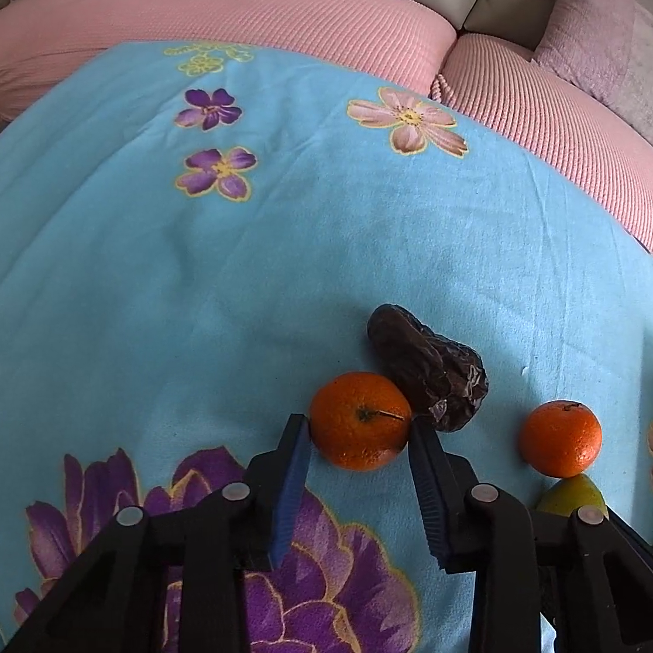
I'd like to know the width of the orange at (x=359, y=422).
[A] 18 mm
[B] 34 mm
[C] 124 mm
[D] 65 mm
B
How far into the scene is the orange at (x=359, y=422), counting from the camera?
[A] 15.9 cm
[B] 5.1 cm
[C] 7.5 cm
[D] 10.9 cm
D
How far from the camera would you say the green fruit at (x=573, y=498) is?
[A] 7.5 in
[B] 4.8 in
B
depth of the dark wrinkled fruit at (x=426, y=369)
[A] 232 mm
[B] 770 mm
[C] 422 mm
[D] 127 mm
D
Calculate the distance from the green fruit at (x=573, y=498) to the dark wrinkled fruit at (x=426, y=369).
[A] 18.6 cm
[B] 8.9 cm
B
